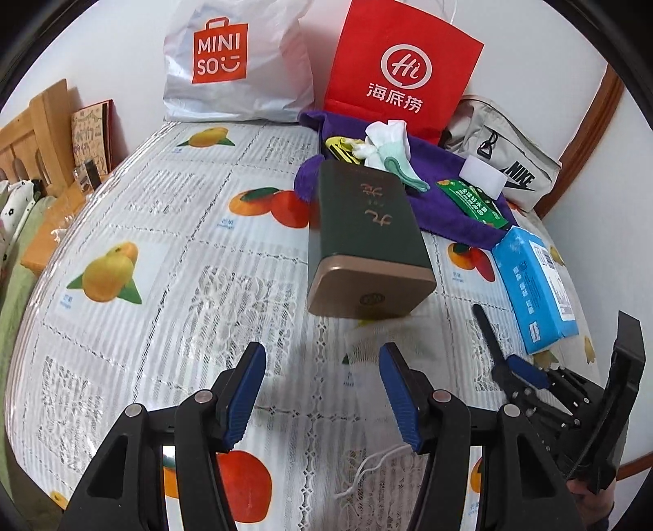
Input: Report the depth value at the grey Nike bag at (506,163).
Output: 364 mm
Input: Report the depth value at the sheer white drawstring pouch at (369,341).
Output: 184 mm
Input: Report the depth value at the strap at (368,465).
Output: 135 mm
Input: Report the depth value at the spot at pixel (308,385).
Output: 157 mm
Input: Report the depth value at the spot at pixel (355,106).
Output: 351 mm
